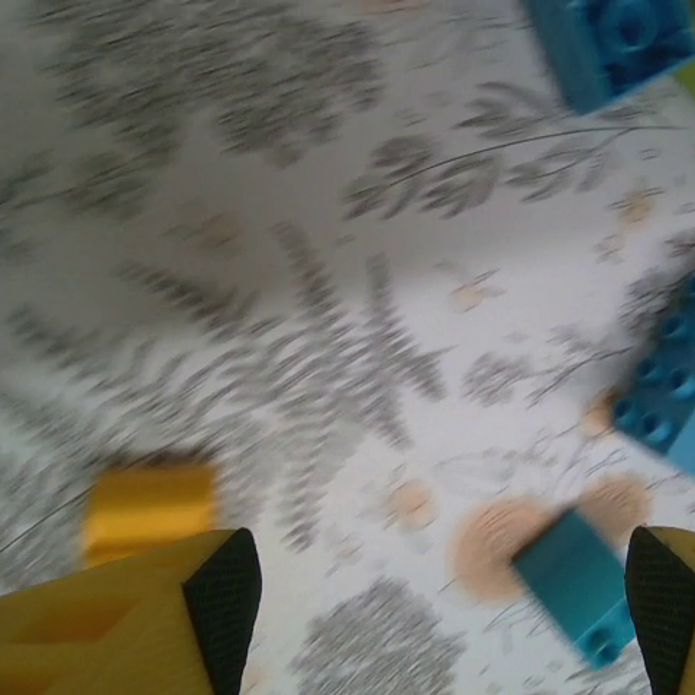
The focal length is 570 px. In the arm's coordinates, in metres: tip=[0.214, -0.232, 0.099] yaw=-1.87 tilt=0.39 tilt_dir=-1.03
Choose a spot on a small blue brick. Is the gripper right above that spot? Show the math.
Small blue brick: pixel (579, 581)
Spot straight below the gripper: (368, 417)
Offset right in the image ≈ 0.065 m
Offset up in the image ≈ -0.056 m
Image right, in the arm's axes = (cos(yaw), sin(yaw)) = (cos(-1.87), sin(-1.87)) = (-0.295, -0.956)
Image up, in the arm's axes = (-sin(yaw), cos(yaw)) = (0.956, -0.295)
Move = offset right × image right + offset up × image up = 0.065 × (-0.295, -0.956) + (-0.056) × (0.956, -0.295) = (-0.073, -0.046) m
Goal = tip + move = (0.214, -0.232) + (-0.073, -0.046) = (0.141, -0.278) m
Length of the move = √((-0.073)² + (-0.046)²) = 0.086 m
Lined up (within 0.02 m)? 0.086 ≥ 0.02, so no
